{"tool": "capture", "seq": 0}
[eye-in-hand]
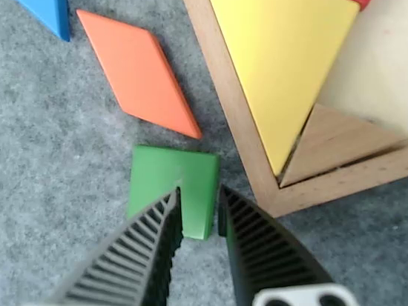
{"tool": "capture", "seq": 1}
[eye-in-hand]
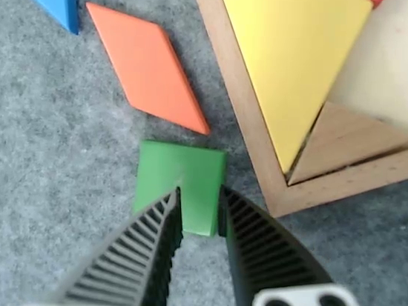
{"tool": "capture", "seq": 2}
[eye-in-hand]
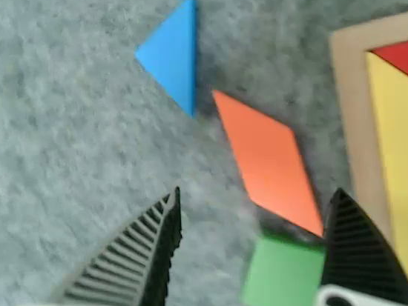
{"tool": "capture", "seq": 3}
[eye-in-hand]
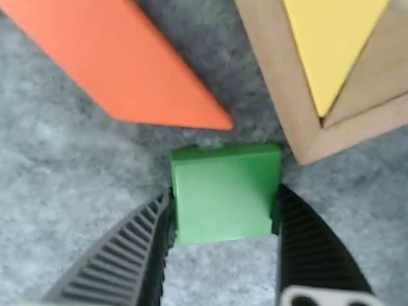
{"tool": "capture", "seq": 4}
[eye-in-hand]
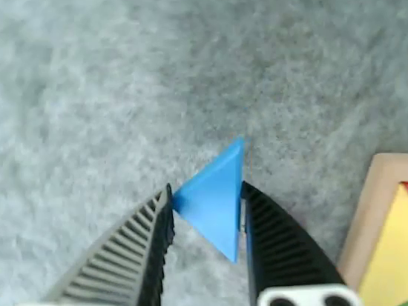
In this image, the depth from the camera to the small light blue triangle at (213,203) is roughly 117 mm.
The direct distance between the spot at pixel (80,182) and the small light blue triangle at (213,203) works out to 65 mm.
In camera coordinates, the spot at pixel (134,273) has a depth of 85 mm.
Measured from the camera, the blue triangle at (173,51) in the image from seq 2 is 134 mm away.
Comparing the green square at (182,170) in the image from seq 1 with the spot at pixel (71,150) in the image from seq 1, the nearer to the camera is the green square at (182,170) in the image from seq 1.
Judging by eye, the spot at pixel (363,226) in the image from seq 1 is 131 mm from the camera.
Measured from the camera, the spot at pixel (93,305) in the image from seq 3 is 76 mm away.
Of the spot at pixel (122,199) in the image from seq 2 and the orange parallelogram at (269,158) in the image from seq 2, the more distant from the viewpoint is the spot at pixel (122,199) in the image from seq 2.
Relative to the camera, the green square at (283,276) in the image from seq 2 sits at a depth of 143 mm.
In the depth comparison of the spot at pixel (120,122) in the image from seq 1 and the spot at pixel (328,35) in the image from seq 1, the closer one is the spot at pixel (328,35) in the image from seq 1.
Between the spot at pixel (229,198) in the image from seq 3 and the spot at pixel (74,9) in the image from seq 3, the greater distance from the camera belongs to the spot at pixel (229,198) in the image from seq 3.
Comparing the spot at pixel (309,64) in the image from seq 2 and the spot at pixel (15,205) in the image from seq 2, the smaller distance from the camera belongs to the spot at pixel (309,64) in the image from seq 2.
